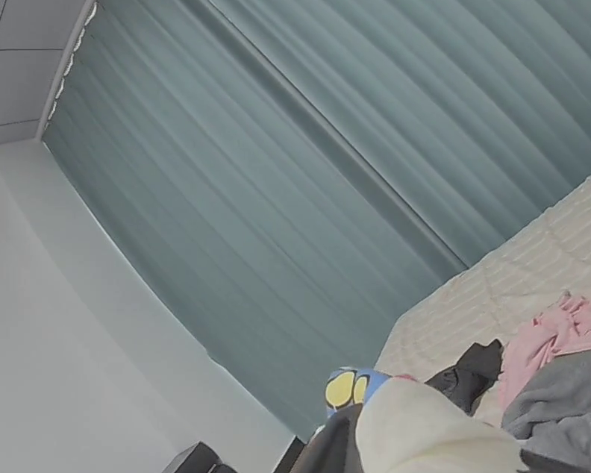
Operator: Looking at this photo, what's the depth of the spot at [358, 99], in metres? No need to be exact. Answer in a sentence.
Robot: The spot at [358, 99] is at a depth of 1.6 m.
Operator: Looking at this photo, what's the depth of the spot at [66, 327], in metres? No need to be exact. Answer in a sentence.
Robot: The spot at [66, 327] is at a depth of 2.4 m.
Operator: Looking at this photo, what's the depth of the spot at [387, 77], in metres? No need to be exact. Answer in a sentence.
Robot: The spot at [387, 77] is at a depth of 1.5 m.
Operator: Looking at this photo, what's the depth of the spot at [299, 95], in metres? No need to be exact. Answer in a sentence.
Robot: The spot at [299, 95] is at a depth of 1.7 m.
